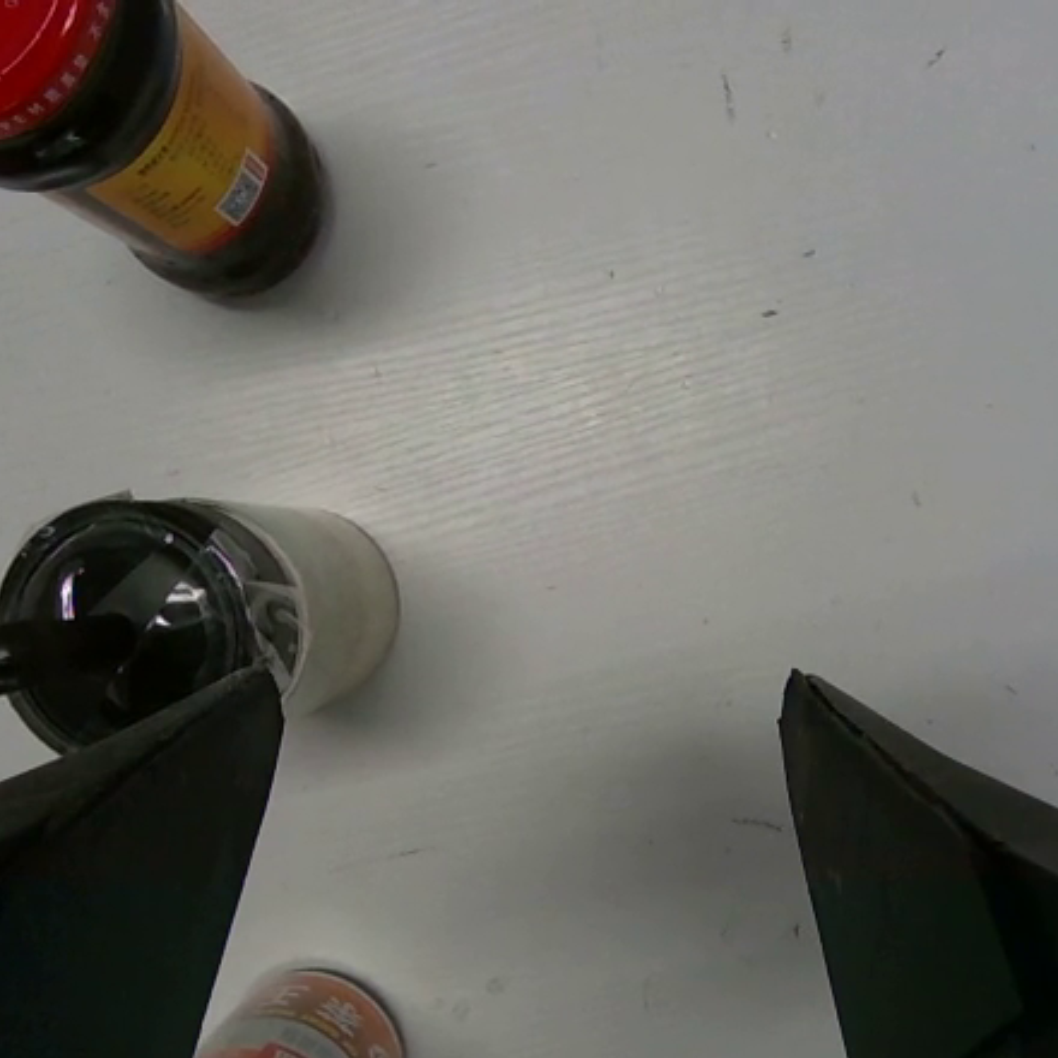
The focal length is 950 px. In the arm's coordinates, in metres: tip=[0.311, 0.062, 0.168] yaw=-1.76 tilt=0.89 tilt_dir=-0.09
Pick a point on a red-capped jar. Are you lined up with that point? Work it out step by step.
Red-capped jar: at (104, 107)
Going straight down, the gripper lands at: (604, 641)
Offset right in the image: about -0.097 m
Offset up in the image: about 0.116 m
Image right, in the arm's axes = (cos(yaw), sin(yaw)) = (cos(-1.76), sin(-1.76)) = (-0.188, -0.982)
Image up, in the arm's axes = (-sin(yaw), cos(yaw)) = (0.982, -0.188)
Move = offset right * image right + offset up * image up = -0.097 * (-0.188, -0.982) + 0.116 * (0.982, -0.188) = (0.132, 0.073) m
Goal = tip + move = (0.311, 0.062) + (0.132, 0.073) = (0.443, 0.135) m
Length of the move = sqrt(0.132^2 + 0.073^2) = 0.151 m
Lined up (within 0.02 m)? 0.151 >= 0.02, so no
